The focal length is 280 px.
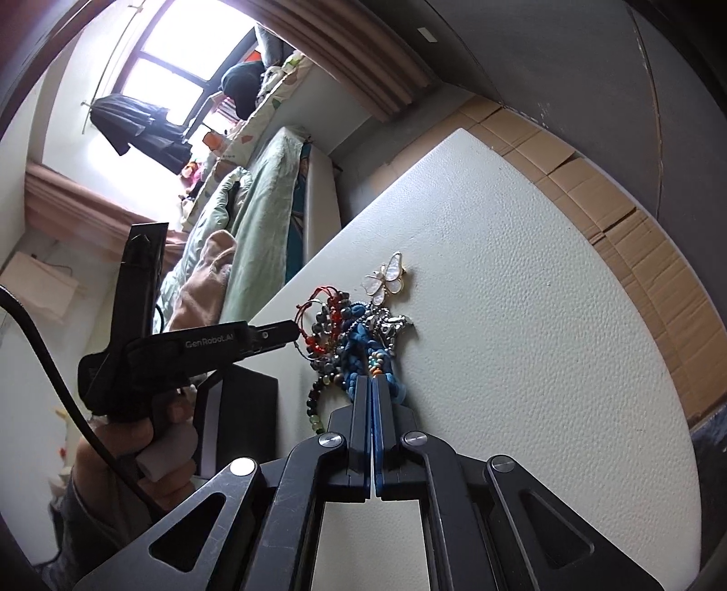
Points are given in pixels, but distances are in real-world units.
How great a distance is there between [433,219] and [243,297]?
16.46 inches

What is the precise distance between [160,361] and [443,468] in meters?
0.139

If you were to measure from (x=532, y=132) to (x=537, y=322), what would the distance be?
0.895 metres

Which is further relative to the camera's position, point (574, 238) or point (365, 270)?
point (365, 270)

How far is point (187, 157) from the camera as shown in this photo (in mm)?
1655

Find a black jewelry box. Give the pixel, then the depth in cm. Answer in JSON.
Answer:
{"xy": [241, 423], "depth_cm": 21.6}

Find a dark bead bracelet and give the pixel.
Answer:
(318, 391)

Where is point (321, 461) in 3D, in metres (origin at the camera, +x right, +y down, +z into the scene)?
(-0.013, 0.042, 0.071)

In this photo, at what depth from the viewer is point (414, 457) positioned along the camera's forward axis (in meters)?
0.074

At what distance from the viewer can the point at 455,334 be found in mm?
147

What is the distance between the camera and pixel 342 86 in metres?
1.162

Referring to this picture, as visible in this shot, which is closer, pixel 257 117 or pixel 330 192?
pixel 330 192

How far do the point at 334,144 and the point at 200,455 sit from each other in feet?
5.560

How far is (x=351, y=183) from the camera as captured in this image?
1.328m

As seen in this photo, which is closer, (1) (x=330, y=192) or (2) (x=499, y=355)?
(2) (x=499, y=355)

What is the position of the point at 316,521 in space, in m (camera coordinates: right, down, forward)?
(-0.013, 0.052, 0.055)

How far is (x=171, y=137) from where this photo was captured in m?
1.463

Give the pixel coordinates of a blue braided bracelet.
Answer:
(359, 358)

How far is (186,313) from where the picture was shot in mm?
533

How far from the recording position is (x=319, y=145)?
1.452 metres
